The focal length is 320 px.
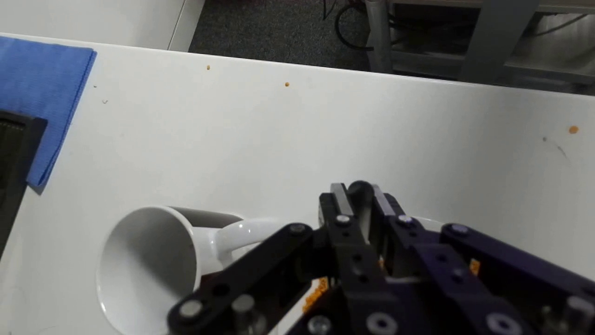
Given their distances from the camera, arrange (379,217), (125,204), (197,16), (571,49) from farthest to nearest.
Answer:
(197,16) → (571,49) → (125,204) → (379,217)

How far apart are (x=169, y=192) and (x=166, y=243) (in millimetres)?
86

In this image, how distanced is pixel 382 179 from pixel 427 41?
0.755 meters

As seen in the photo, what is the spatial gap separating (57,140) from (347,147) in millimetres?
373

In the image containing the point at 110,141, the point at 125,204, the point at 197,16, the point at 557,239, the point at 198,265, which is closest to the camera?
the point at 198,265

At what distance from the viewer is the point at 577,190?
0.737 ft

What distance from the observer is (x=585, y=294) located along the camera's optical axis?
0.085 meters

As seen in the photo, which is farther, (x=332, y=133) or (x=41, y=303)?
(x=41, y=303)

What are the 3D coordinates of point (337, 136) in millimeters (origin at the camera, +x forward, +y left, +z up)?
(291, -41, 28)

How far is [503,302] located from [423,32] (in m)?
0.913

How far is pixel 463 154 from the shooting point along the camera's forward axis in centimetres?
25.4

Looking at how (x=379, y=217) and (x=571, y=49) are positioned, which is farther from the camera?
(x=571, y=49)

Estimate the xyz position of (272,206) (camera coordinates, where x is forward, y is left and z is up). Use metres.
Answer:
(0.298, 0.019, -0.037)

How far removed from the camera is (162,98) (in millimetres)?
369

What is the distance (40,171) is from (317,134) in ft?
1.185

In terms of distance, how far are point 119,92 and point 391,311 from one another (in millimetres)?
419

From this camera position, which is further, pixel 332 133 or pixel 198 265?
pixel 332 133

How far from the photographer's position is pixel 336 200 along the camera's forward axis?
147mm

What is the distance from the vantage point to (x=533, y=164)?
0.776 feet

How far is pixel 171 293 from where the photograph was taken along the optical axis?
269 millimetres

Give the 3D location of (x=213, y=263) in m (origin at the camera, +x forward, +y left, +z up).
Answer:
(0.212, 0.053, -0.064)

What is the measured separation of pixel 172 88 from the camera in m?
0.368

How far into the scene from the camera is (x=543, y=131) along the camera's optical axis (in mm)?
239
